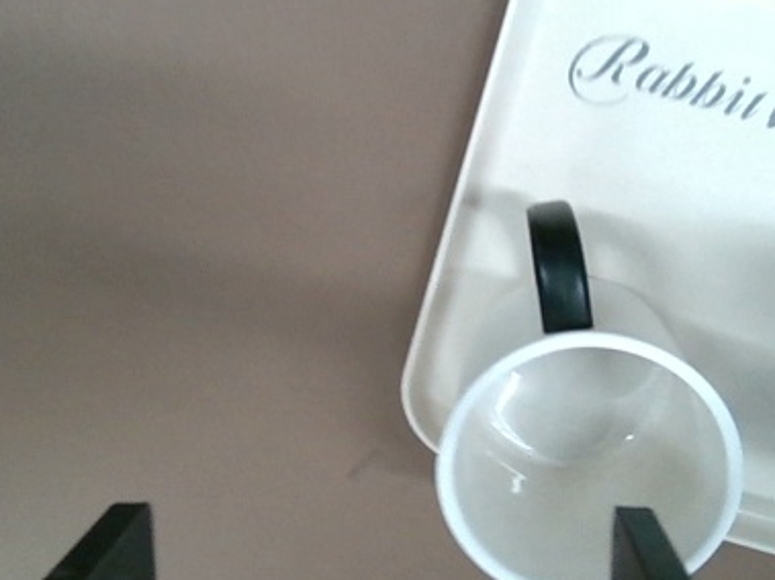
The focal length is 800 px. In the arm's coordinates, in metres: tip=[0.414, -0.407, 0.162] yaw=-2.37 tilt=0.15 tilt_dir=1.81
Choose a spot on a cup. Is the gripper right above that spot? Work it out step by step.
Cup: pixel (589, 470)
Where the gripper would land: (437, 316)
Gap right in the image: about 0.063 m
Gap up in the image: about -0.067 m
Image right, in the arm's axes = (cos(yaw), sin(yaw)) = (cos(-2.37), sin(-2.37)) = (-0.717, -0.697)
Image up, in the arm's axes = (-sin(yaw), cos(yaw)) = (0.697, -0.717)
Move = gap right * image right + gap up * image up = 0.063 * (-0.717, -0.697) + (-0.067) * (0.697, -0.717) = (-0.092, 0.004) m
Target = tip + move = (0.414, -0.407) + (-0.092, 0.004) = (0.322, -0.403) m
Distance to move = sqrt((-0.092)^2 + 0.004^2) = 0.092 m
Lined up (within 0.02 m)? 0.092 >= 0.02, so no
